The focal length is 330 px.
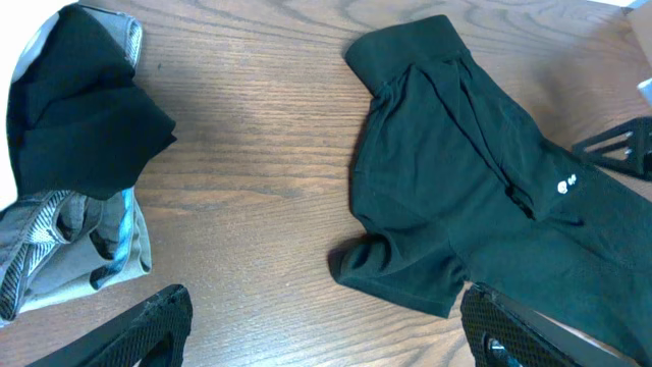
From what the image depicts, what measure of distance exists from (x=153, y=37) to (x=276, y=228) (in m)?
0.23

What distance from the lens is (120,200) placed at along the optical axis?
257mm

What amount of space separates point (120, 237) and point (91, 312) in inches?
2.41

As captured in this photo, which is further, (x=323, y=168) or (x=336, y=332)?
(x=323, y=168)

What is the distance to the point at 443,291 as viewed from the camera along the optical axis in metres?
0.36

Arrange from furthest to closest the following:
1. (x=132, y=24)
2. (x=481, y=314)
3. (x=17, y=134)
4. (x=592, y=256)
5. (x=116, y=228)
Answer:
(x=592, y=256) > (x=132, y=24) > (x=116, y=228) > (x=17, y=134) > (x=481, y=314)

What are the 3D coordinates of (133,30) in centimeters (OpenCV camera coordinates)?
(-17.0, -13.5, 28.7)

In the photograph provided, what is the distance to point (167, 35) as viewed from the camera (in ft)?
1.12

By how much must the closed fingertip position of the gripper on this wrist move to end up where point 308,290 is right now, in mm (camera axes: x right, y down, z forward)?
(-18, 68, 223)

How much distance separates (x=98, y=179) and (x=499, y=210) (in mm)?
444

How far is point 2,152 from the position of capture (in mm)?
172

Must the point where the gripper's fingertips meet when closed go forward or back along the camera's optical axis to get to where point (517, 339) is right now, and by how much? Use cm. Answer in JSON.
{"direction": "back", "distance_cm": 2.5}

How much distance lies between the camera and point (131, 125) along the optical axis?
0.23 meters

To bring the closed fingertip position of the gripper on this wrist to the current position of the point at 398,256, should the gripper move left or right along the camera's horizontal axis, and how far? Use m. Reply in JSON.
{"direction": "right", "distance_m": 0.074}

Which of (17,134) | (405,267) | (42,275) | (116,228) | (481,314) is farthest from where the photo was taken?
(405,267)

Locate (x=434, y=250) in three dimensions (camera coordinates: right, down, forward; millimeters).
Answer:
(121, 76, 377)

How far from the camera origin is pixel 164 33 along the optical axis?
1.115 feet

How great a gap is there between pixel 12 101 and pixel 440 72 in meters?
0.44

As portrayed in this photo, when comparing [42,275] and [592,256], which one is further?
[592,256]

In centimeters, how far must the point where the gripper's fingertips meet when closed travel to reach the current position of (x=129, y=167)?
19.4

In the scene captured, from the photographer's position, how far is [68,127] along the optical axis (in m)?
0.20

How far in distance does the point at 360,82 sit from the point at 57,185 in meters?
0.33

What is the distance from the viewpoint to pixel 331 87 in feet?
1.31

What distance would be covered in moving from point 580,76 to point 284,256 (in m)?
0.67

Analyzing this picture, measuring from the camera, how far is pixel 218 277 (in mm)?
292

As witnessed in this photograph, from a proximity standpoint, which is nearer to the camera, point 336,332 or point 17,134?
point 17,134

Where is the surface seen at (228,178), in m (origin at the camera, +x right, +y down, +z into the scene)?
(-0.097, -0.005, 0.321)
